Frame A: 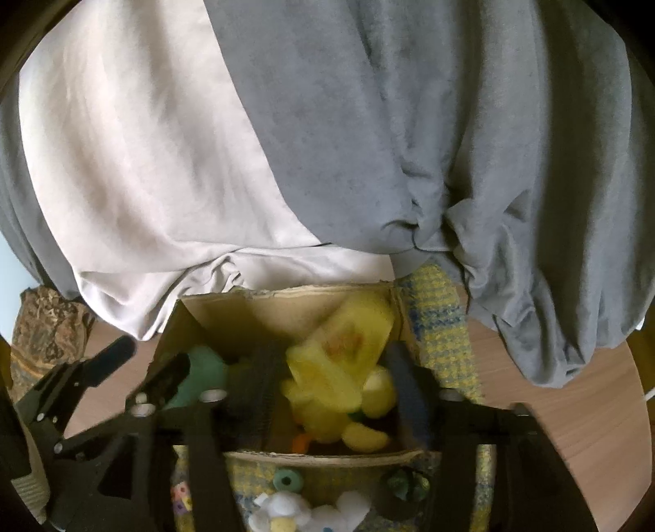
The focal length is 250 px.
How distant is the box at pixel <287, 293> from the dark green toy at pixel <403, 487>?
It comes to 21.7 cm.

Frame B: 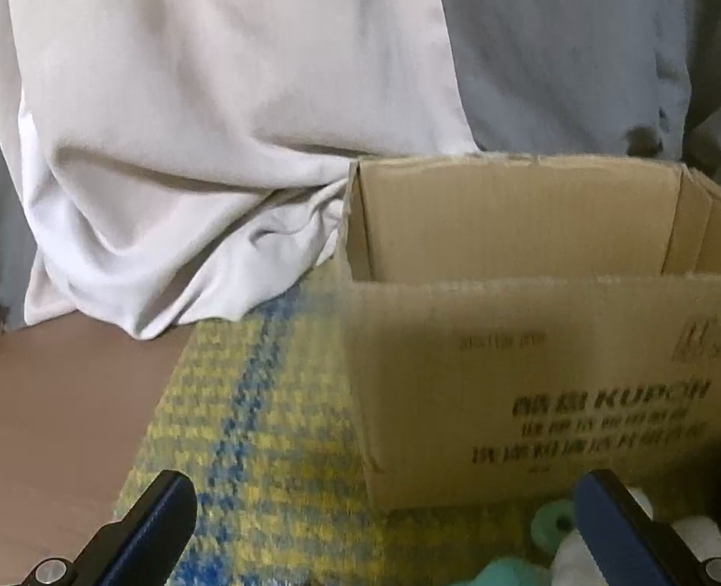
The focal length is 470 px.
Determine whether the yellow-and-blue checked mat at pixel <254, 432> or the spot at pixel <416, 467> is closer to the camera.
The spot at pixel <416, 467>, I think.

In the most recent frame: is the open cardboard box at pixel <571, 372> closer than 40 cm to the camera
Yes.

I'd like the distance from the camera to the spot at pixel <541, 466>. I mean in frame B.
About 20.9 cm.

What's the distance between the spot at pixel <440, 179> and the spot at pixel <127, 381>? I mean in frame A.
I get 60.3 cm.

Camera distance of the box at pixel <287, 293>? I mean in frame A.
The box at pixel <287, 293> sits about 23.0 cm away.

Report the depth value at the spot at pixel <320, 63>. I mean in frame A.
The depth is 16.0 cm.

